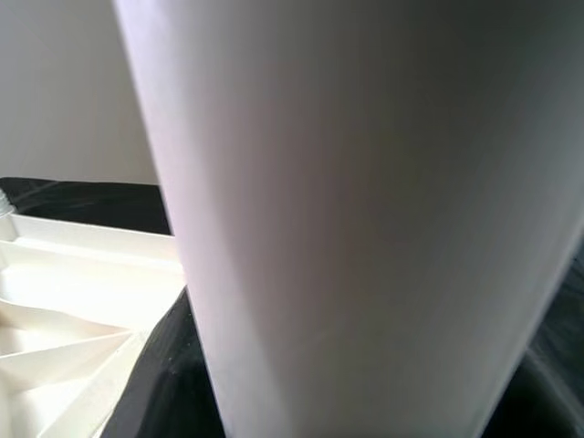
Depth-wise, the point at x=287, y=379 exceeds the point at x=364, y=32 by 23 mm.
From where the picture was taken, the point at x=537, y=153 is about 44 mm away.
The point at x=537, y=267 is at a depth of 54 mm.
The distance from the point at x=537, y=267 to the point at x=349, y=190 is 33 mm.
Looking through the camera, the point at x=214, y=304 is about 60 mm away.
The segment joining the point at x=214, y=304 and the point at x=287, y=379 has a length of 17 mm.
